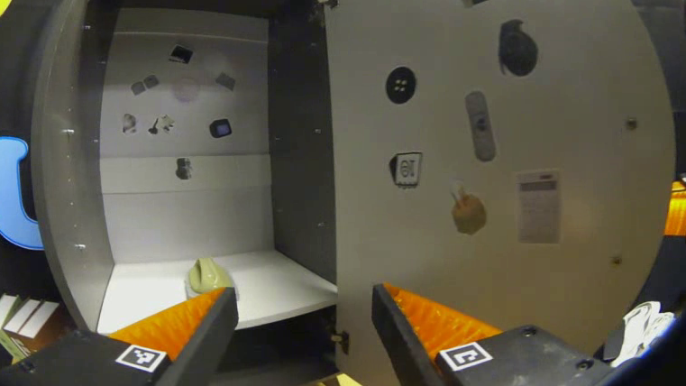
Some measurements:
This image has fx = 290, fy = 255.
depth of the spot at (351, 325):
41 cm
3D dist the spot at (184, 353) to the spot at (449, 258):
25 cm
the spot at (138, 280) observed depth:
41 cm
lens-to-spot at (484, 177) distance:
23 cm
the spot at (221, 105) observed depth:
56 cm
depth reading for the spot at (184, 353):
8 cm
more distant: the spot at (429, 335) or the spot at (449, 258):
the spot at (449, 258)
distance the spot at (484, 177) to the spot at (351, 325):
32 cm
